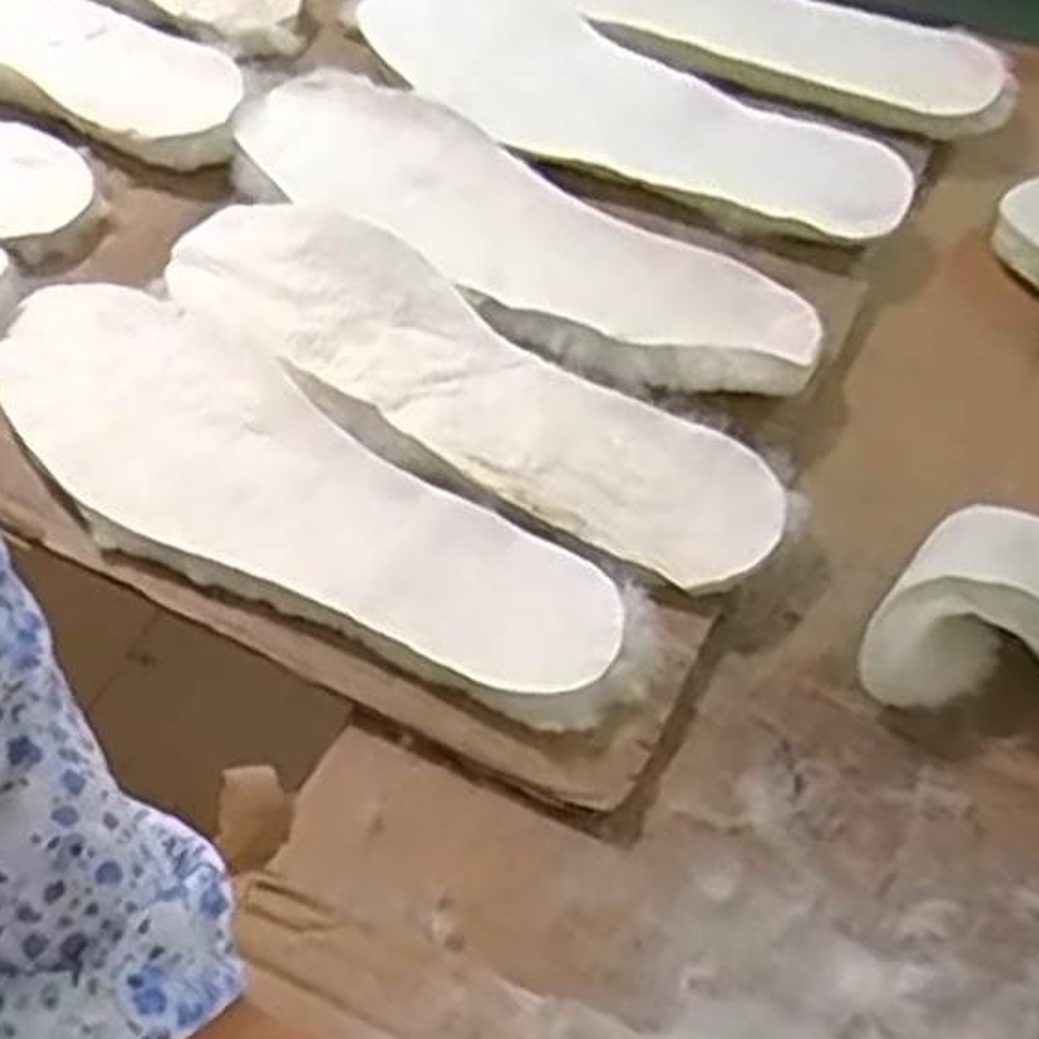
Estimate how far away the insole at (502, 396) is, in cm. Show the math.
Edges: (192, 227), (761, 565)
Real span: about 26.4 cm
Span in the image = sqrt((761 - 192)^2 + (565 - 227)^2) = 662 px
Focal length: about 1430 px
Distance from the camera = focal length * real span / span in the image = 1430 * 26.4 / 662 = 57.0 cm
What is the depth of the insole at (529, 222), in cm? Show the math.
Edges: (245, 100), (802, 389)
Real span: about 27.3 cm
Span in the image = sqrt((802 - 245)^2 + (389 - 100)^2) = 628 px
Distance from the camera = focal length * real span / span in the image = 1430 * 27.3 / 628 = 62.2 cm
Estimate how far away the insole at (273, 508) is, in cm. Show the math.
Edges: (2, 331), (602, 716)
Real span: about 26.6 cm
Span in the image = sqrt((602 - 2)^2 + (716 - 331)^2) = 713 px
Distance from the camera = focal length * real span / span in the image = 1430 * 26.6 / 713 = 53.3 cm
